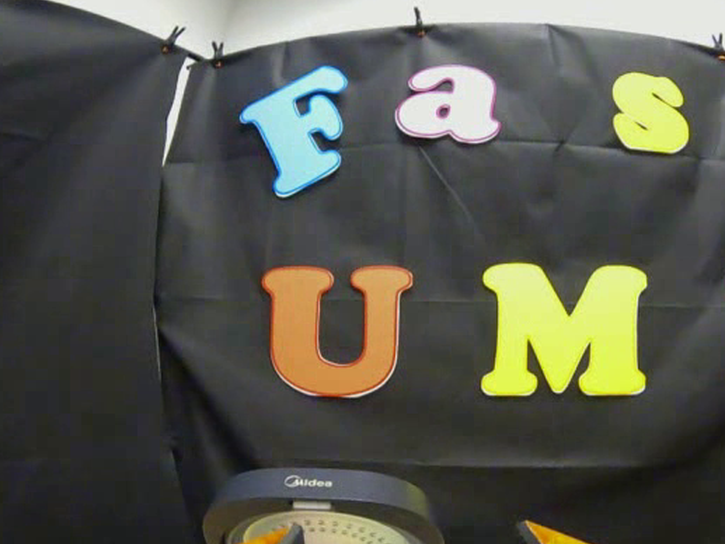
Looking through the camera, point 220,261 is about 103.1 cm away.
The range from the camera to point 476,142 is 92.4 cm.
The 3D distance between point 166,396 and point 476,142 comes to 99.4 cm.
